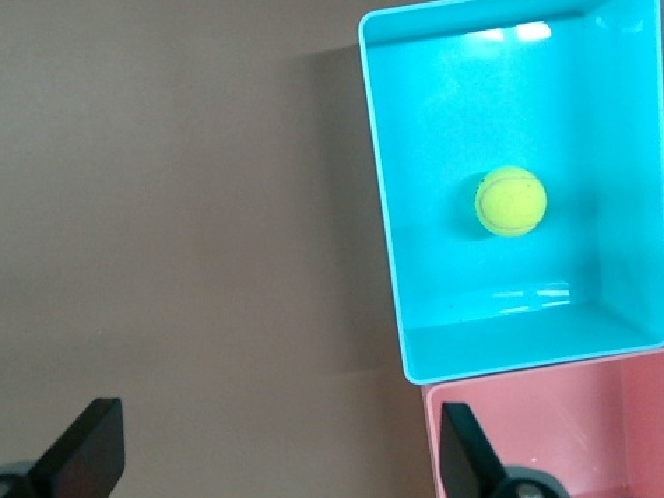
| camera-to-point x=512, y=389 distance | 59.5 cm |
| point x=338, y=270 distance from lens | 56.2 cm |
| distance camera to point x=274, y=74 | 51.8 cm |
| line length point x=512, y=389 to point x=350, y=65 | 38.3 cm |
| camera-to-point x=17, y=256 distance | 54.6 cm |
